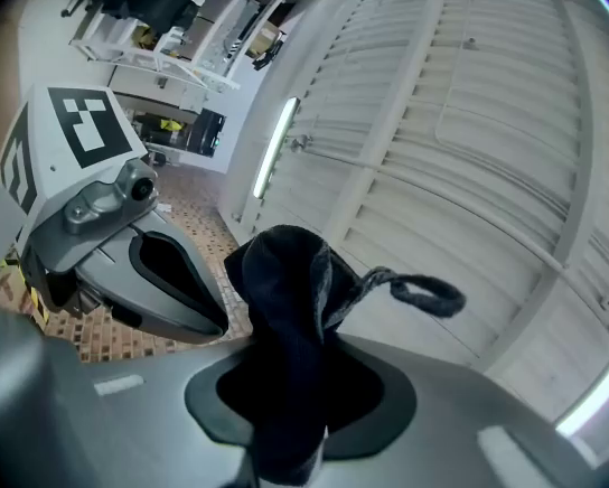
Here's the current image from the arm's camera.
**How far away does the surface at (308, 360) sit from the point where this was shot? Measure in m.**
The depth is 0.075 m.

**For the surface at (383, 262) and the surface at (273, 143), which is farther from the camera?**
I think the surface at (273, 143).

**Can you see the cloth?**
yes

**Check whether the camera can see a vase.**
no

